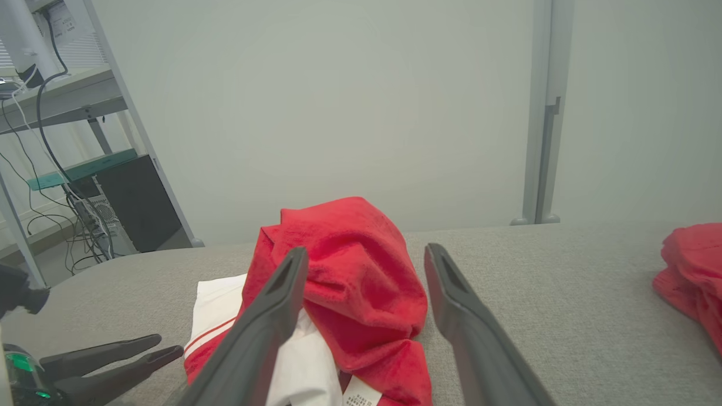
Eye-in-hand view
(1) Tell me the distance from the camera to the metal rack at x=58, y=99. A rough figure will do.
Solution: 0.76 meters
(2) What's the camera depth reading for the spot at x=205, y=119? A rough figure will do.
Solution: 0.75 meters
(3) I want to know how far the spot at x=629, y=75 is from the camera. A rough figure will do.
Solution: 0.55 meters
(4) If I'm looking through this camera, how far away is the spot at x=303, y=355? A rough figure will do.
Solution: 0.18 meters
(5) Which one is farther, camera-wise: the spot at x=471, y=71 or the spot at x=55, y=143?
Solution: the spot at x=55, y=143
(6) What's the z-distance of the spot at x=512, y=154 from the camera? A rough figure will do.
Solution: 0.63 meters
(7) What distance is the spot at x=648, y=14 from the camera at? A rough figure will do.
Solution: 0.52 meters
